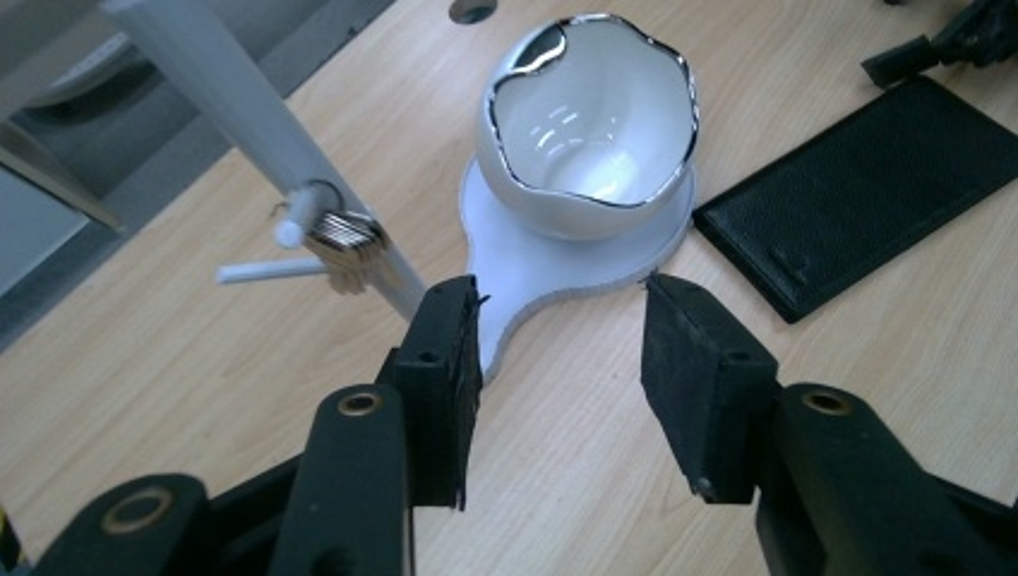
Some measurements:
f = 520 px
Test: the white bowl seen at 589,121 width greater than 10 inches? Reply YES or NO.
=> NO
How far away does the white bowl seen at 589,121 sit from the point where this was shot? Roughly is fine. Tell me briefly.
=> Looks like 15 inches.
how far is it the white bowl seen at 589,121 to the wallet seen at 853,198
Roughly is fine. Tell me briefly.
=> Somewhere around 7 inches.
